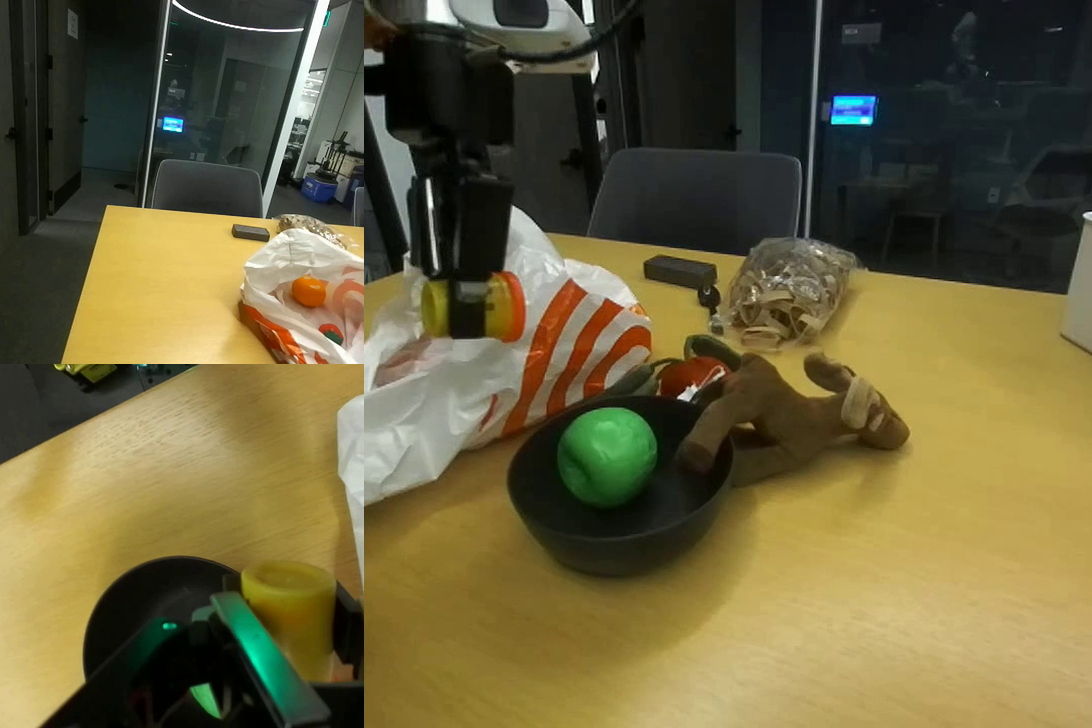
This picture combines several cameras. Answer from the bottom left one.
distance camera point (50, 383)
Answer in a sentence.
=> It's 536 mm away.
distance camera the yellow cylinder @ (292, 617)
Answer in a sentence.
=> It's 132 mm away.
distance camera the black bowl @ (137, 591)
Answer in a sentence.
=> It's 328 mm away.
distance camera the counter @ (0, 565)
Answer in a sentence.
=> It's 422 mm away.
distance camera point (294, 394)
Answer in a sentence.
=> It's 325 mm away.
